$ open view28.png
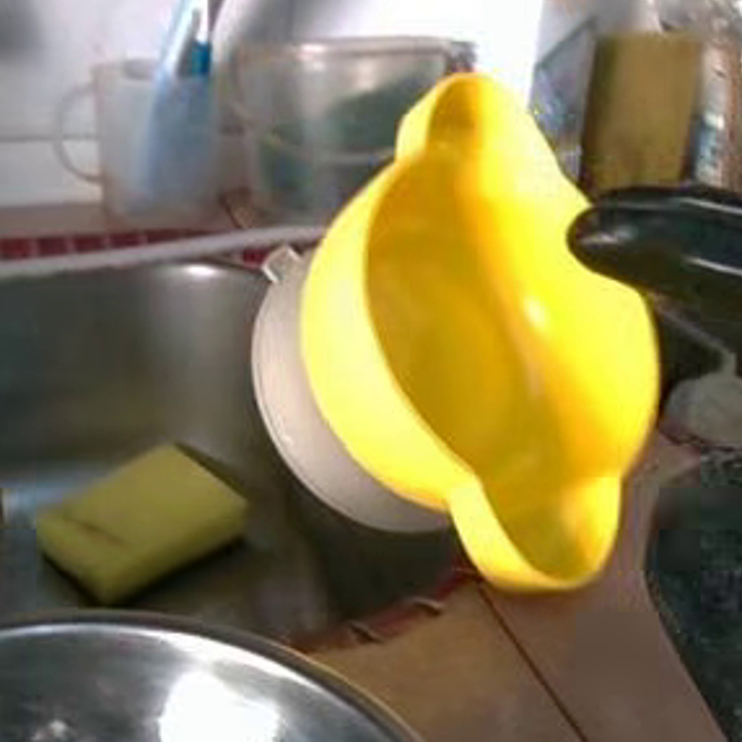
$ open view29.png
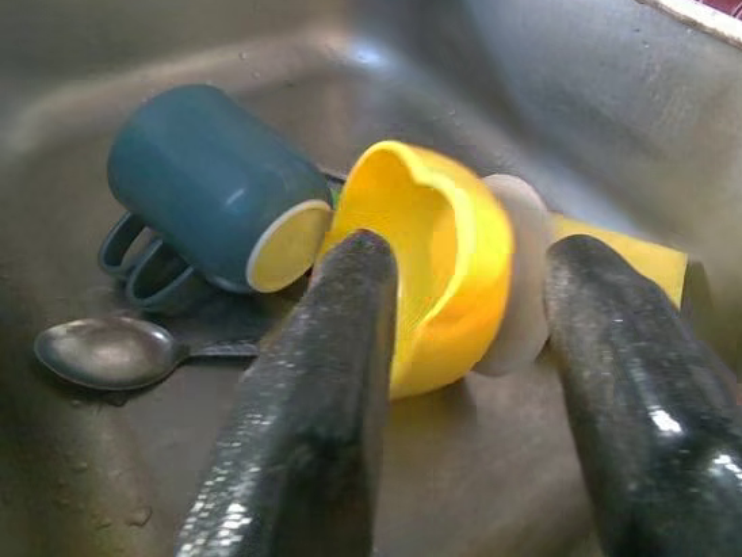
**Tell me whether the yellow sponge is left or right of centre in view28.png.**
left

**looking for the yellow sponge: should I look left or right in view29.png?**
right

